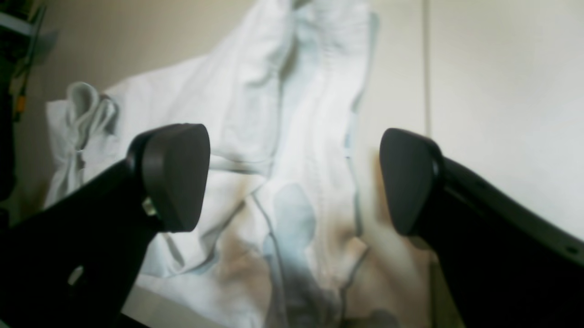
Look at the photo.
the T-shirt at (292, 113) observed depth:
18.9 centimetres
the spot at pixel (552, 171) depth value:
11.2 centimetres
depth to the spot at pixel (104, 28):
40.1 centimetres
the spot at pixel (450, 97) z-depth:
13.6 centimetres
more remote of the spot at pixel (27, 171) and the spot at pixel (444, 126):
the spot at pixel (27, 171)
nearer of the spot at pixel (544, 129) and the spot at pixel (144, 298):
the spot at pixel (544, 129)
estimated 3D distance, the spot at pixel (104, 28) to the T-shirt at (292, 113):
41.4 centimetres
